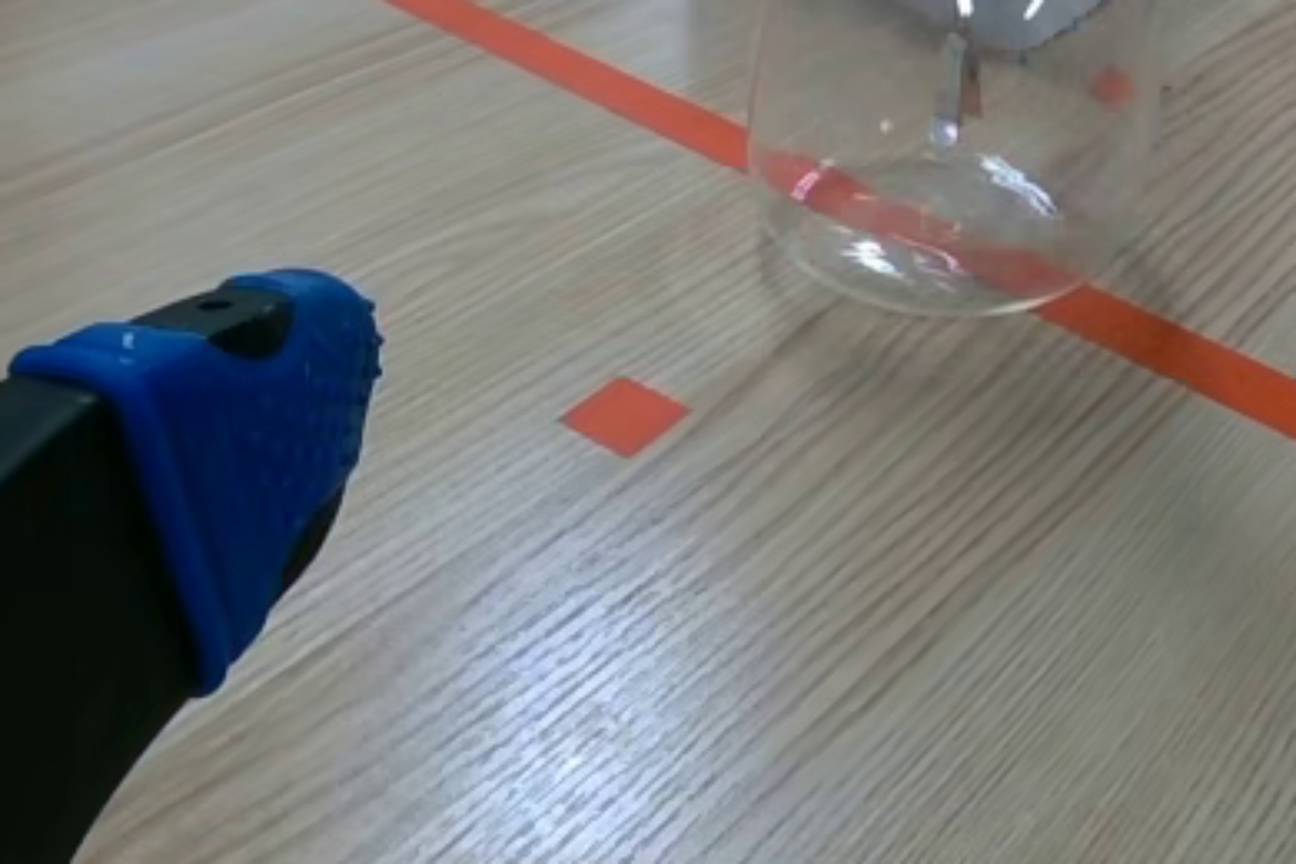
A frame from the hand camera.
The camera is 7.1in above the table.
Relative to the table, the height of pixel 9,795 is 4.4in.
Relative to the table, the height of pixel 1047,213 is 1.3in.
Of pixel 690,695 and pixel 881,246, pixel 881,246 is higher.
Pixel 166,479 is 4.7in above the table.
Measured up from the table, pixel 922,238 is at 1.0in.
